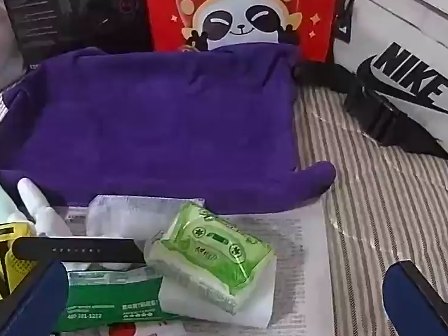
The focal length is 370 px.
Would a gripper starting at the right edge of the image have less or more risk of hitting the purple towel at (156, 124) than one at the left edge? -> Less
A person stands in front of the camera, facing it. Which of their hands, right or left, is nearer to the purple towel at (156, 124)? -> Right
